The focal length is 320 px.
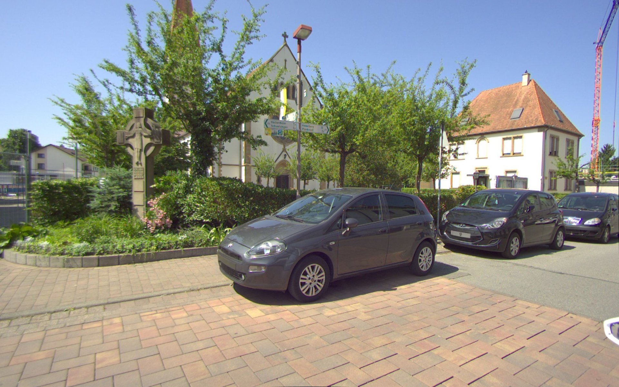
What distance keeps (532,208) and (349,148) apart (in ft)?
16.7

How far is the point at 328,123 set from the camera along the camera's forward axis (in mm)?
8239

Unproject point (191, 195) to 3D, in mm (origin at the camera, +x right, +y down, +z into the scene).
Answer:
(-2739, 1, 7189)

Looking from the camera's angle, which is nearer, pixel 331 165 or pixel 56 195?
pixel 56 195

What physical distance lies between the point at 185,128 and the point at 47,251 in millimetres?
3496

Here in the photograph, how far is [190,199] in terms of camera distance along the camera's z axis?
7.15m

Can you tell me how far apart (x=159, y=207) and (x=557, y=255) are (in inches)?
373

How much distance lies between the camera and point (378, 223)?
5.00m

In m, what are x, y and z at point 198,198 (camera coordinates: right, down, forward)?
(-2.54, 0.05, 7.08)

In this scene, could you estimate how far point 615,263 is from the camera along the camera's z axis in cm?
691

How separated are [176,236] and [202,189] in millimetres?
1121

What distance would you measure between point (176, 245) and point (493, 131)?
37575mm

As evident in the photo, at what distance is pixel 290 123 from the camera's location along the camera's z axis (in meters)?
7.34

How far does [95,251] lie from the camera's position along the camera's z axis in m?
5.53

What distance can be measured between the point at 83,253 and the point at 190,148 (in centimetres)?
282

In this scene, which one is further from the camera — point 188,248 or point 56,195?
point 56,195

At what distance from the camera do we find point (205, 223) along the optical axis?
24.5 ft

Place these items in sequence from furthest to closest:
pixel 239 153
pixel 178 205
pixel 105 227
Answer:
pixel 239 153
pixel 178 205
pixel 105 227

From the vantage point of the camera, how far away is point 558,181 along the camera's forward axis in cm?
3449

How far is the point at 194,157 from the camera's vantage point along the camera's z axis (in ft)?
23.3

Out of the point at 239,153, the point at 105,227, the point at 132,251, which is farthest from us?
the point at 239,153

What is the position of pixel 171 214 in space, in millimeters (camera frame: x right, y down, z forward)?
(-3382, 424, 7617)
